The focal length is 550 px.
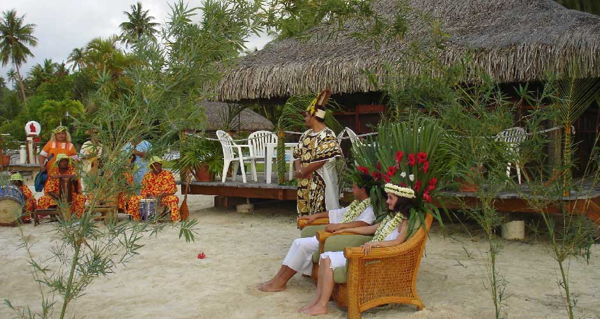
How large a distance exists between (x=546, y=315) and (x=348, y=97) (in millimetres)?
6877

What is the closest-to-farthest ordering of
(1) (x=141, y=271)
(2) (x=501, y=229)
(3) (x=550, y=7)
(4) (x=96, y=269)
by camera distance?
(4) (x=96, y=269) < (1) (x=141, y=271) < (2) (x=501, y=229) < (3) (x=550, y=7)

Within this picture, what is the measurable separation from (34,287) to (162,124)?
2.90 meters

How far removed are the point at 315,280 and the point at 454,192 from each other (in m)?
2.99

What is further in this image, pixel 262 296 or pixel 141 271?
pixel 141 271

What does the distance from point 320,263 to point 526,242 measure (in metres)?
3.65

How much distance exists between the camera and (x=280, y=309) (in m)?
4.24

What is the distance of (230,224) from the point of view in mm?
8320

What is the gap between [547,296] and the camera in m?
4.52

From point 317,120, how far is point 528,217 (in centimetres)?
426

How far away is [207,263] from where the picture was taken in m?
5.87

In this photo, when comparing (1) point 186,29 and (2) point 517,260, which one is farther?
(2) point 517,260

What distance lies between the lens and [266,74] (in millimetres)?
9375

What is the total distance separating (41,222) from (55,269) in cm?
328

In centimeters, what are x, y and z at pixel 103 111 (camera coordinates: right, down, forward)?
(-104, -25, 290)

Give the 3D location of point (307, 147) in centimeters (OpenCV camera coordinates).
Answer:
(8, -12, 548)

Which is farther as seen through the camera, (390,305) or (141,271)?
(141,271)

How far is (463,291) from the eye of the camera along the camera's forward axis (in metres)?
4.67

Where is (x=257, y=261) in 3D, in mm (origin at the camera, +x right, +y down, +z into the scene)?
(-457, 1104, 5922)

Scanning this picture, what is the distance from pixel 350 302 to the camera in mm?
3904

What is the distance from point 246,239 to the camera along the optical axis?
7.18 metres

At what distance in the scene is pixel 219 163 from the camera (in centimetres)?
931

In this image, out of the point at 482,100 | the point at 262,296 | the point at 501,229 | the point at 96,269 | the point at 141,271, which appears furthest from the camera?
the point at 501,229
